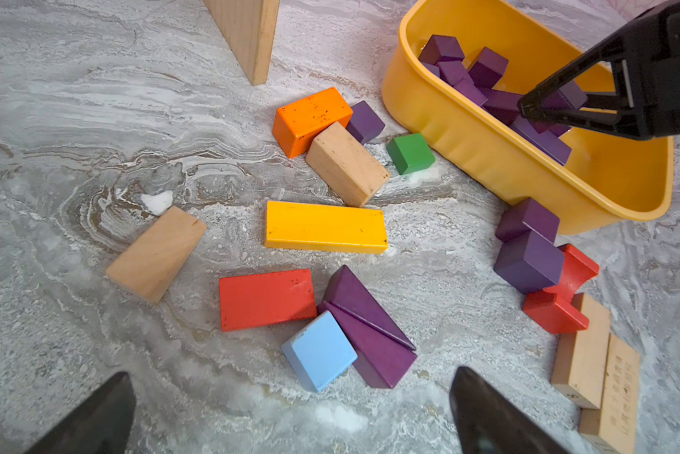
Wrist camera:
Prompt: How far across, left or right, is the light blue block at (321, 354) from the jaws? Roughly is fine.
Response: 15 millimeters to the right.

Prompt: Is the gripper pointing at the orange block at (302, 118) tightly enough, meaning within 47 millimeters? Return a boolean.
Response: True

Prompt: Tool tip moves 120 millimeters along its heading. Still short of the orange block at (302, 118) afterwards? Return a boolean.
Response: True

Prompt: Current distance from fingertips to the yellow storage bin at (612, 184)? Roughly is fine.
Response: 365 millimeters.

Prompt: How far left or right should I steer the arm to line up with the small cube at (408, 148)? Roughly is fine.
Response: 100 millimeters to the right.

Prompt: Distance the end effector must still advance to draw level with the light blue block at (321, 354)? Roughly is fine.
Response: 64 millimeters.

Prompt: What is the depth gap between the gripper fingertips and the small cube at (408, 148), along the approach direction only? Roughly is fine.
Response: 209 millimeters.

